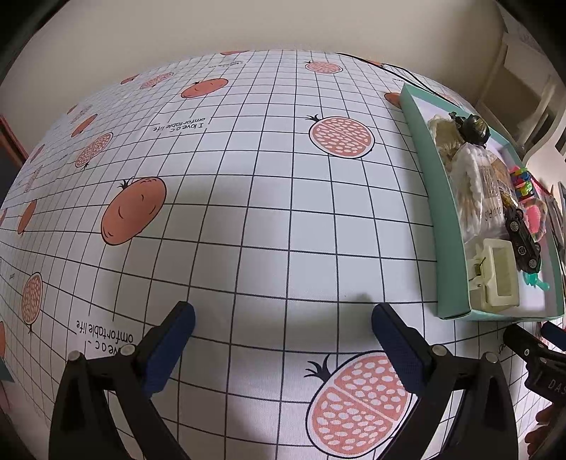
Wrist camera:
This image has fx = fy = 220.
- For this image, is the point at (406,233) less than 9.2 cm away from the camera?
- Nope.
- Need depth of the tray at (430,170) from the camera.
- 14.7 cm.
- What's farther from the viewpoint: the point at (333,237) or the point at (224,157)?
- The point at (224,157).
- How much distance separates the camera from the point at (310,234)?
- 13.7 cm.
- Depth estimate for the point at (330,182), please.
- 15.5 cm.
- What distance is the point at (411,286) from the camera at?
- 12.1 cm.
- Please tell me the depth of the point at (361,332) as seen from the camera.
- 11.0 cm.
